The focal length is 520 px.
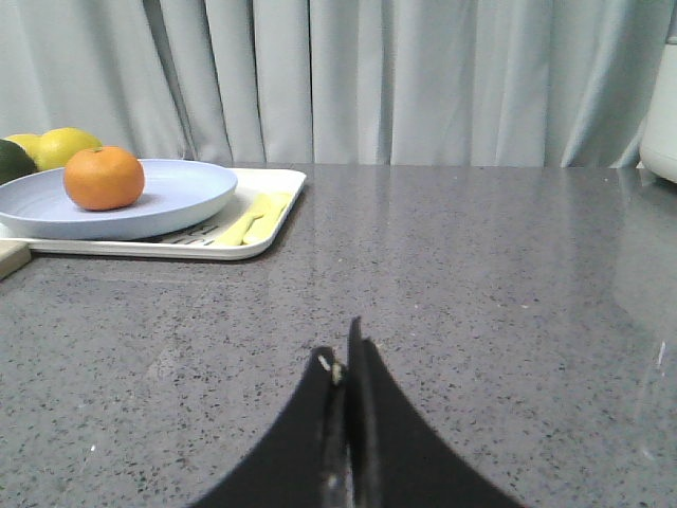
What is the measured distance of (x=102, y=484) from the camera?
8.46 inches

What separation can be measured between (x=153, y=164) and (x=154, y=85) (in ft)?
0.545

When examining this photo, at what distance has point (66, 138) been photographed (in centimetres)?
60.0

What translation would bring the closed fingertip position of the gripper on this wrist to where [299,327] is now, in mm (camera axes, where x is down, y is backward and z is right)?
(21, -208, -25)

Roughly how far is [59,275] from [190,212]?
0.111 metres

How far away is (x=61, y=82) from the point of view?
2.444 feet

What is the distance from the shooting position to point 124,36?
0.710m

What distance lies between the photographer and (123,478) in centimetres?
21.7

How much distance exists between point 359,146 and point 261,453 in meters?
0.712

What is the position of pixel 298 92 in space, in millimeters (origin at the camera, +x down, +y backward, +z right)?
(-207, -725, -50)

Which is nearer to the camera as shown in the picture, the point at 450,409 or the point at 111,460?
the point at 111,460

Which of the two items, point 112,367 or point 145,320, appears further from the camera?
point 145,320

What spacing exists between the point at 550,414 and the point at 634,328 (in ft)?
0.371

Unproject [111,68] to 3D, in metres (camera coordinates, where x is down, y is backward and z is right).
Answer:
(-0.242, -0.735, -0.313)

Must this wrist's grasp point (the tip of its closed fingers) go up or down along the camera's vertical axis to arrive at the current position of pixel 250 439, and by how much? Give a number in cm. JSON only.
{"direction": "down", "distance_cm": 5.8}

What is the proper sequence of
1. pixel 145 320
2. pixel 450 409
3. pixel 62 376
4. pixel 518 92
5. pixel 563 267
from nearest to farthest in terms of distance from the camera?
1. pixel 450 409
2. pixel 62 376
3. pixel 145 320
4. pixel 563 267
5. pixel 518 92

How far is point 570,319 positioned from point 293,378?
18.4cm

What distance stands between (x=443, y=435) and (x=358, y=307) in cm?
12.4

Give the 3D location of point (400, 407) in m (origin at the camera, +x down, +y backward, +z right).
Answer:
(0.027, -0.085, 0.011)

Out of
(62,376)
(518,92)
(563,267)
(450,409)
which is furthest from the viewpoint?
(518,92)

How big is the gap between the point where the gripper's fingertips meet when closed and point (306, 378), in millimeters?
22

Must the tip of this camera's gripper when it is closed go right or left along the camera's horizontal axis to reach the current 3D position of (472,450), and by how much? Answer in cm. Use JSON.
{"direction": "right", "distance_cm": 5.7}

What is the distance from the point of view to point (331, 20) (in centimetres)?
68.2

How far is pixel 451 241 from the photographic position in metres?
0.461

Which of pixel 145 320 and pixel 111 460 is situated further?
pixel 145 320

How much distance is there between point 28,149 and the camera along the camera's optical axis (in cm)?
58.9

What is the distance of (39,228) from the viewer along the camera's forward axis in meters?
0.416
